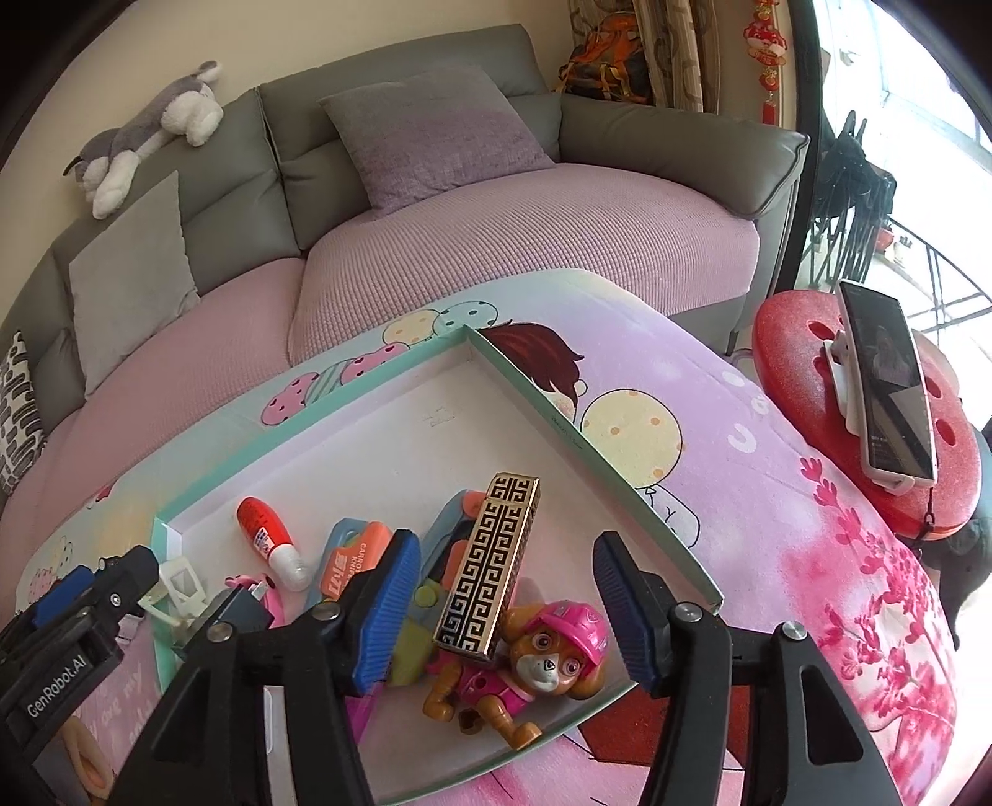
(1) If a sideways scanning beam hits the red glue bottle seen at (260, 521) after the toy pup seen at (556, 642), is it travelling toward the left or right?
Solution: left
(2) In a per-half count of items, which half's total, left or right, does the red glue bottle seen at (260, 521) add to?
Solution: left
